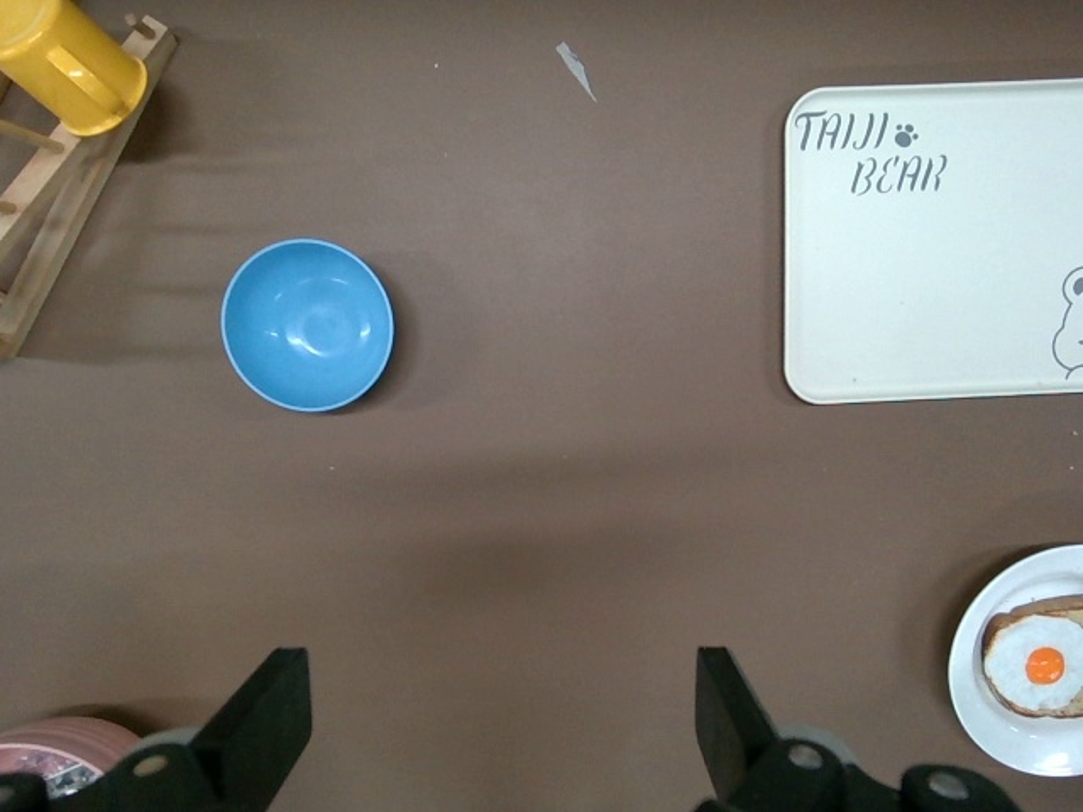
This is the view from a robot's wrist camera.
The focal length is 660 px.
Is the breadth of the blue bowl seen at x=307, y=312 smaller than 0.055 meters? Answer yes or no. No.
